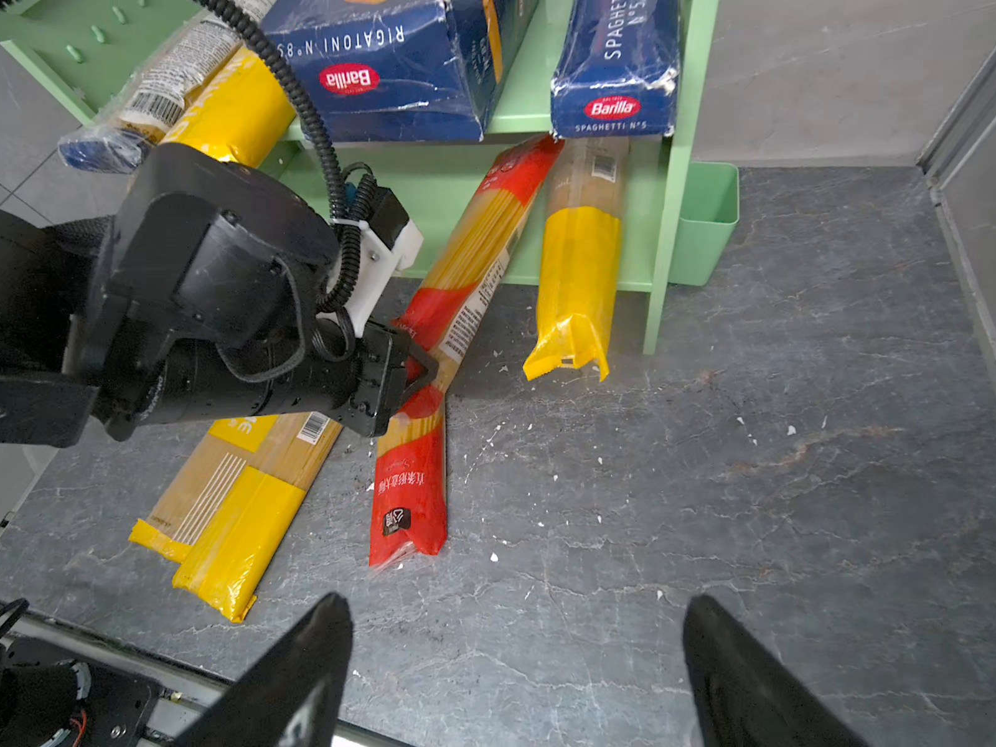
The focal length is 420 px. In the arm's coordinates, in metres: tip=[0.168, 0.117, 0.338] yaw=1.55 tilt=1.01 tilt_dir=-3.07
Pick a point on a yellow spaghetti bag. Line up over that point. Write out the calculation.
Yellow spaghetti bag: at (584, 231)
Spot straight below the gripper: (580, 635)
Error right in the image ≈ 0.028 m
Error up in the image ≈ 0.288 m
Image right, in the arm's axes = (cos(yaw), sin(yaw)) = (cos(1.55), sin(1.55)) = (0.021, 1.000)
Image up, in the arm's axes = (-sin(yaw), cos(yaw)) = (-1.000, 0.021)
Move = error right × image right + error up × image up = 0.028 × (0.021, 1.000) + 0.288 × (-1.000, 0.021) = (-0.287, 0.034) m
Goal = tip + move = (0.168, 0.117) + (-0.287, 0.034) = (-0.119, 0.151) m
Length of the move = √((-0.287)² + 0.034²) = 0.289 m
Lined up already (within 0.02 m)? 0.289 ≥ 0.02, so no
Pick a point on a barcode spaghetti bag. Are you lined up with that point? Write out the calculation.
Barcode spaghetti bag: at (451, 302)
Spot straight below the gripper: (580, 635)
Error right in the image ≈ -0.088 m
Error up in the image ≈ 0.226 m
Image right, in the arm's axes = (cos(yaw), sin(yaw)) = (cos(1.55), sin(1.55)) = (0.021, 1.000)
Image up, in the arm's axes = (-sin(yaw), cos(yaw)) = (-1.000, 0.021)
Move = error right × image right + error up × image up = -0.088 × (0.021, 1.000) + 0.226 × (-1.000, 0.021) = (-0.228, -0.083) m
Goal = tip + move = (0.168, 0.117) + (-0.228, -0.083) = (-0.060, 0.034) m
Length of the move = √((-0.228)² + (-0.083)²) = 0.243 m
Lined up (within 0.02 m)? 0.243 ≥ 0.02, so no
